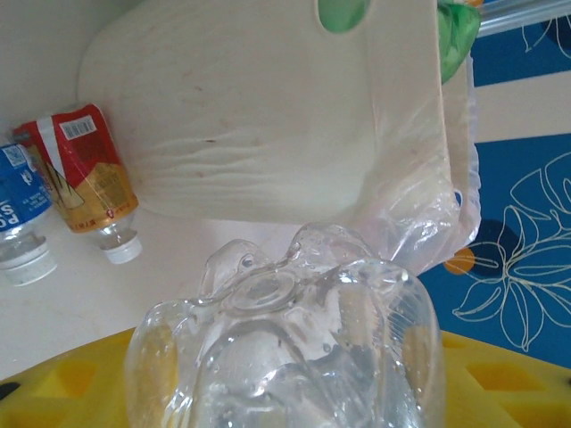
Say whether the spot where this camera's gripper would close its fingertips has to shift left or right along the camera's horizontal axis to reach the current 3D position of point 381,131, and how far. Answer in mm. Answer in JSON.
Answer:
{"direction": "right", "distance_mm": 47}

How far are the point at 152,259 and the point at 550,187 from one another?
0.67 meters

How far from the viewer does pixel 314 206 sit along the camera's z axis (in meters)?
0.24

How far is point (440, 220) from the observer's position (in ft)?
0.66

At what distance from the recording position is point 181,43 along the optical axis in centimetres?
23.2

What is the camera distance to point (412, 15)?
15.0 centimetres

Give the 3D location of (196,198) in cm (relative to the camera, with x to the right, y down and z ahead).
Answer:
(-7.5, -1.3, 29.5)

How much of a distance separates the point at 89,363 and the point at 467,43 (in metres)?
0.20

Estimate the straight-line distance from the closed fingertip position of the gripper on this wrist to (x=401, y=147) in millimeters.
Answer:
121

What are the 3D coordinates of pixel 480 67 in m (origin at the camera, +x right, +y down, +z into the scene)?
(0.382, -0.287, 0.681)

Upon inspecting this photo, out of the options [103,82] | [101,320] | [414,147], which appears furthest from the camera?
[101,320]

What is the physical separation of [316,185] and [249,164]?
0.05 meters

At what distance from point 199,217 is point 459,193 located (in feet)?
0.81

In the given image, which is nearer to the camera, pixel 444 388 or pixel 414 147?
pixel 444 388

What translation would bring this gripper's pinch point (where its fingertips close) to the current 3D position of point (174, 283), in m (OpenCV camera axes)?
(-0.129, 0.046, 0.307)

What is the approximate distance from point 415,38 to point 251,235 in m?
0.41

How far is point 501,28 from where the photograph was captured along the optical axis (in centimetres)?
65.9

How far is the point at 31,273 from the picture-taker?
0.782 ft

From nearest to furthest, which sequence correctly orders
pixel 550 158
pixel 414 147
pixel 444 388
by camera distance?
1. pixel 444 388
2. pixel 414 147
3. pixel 550 158

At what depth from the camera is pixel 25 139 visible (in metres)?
0.24

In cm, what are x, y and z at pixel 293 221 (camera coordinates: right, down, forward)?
(0.6, 0.6, 27.7)

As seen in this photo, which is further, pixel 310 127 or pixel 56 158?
pixel 56 158

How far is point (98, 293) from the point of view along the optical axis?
0.32m

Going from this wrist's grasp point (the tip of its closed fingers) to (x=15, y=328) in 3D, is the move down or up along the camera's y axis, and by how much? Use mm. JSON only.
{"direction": "down", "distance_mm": 53}

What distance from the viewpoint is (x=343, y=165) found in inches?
7.88

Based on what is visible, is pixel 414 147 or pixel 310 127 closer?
pixel 414 147

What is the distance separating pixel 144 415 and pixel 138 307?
0.32m
